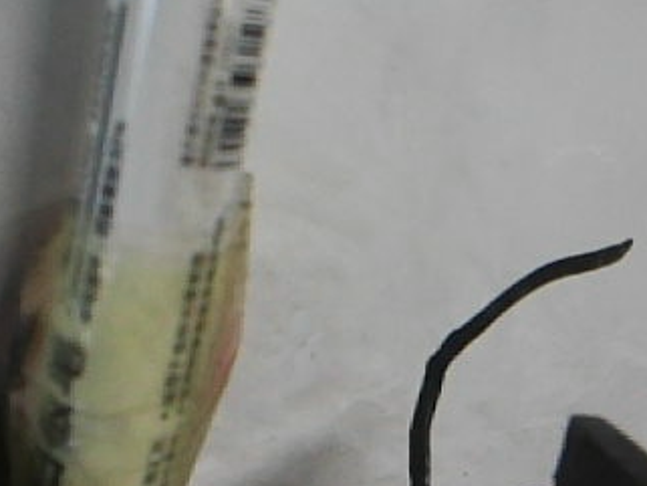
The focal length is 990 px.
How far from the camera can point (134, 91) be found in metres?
0.081

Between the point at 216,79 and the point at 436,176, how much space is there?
5.5 cm

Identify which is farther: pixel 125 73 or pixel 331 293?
pixel 331 293

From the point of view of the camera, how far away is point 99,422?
0.293 ft

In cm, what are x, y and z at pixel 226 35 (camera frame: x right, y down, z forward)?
(-0.8, -1.7, 8.0)

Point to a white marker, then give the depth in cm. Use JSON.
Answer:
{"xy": [198, 53], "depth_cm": 8.0}

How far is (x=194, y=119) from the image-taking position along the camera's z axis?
3.22 inches

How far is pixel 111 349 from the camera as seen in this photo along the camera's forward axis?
0.087 m

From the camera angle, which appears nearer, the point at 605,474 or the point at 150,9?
the point at 150,9

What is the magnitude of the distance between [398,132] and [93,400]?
53 mm

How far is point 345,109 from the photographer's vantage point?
0.380ft

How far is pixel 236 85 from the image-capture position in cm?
8.3

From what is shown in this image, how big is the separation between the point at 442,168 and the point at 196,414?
0.052 metres

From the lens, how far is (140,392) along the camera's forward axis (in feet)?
0.291

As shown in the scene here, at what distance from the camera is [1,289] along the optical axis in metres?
0.103

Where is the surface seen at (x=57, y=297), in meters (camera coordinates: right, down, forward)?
(-0.024, 0.005, 0.090)

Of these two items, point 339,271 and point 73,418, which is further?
point 339,271

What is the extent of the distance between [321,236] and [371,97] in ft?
0.060
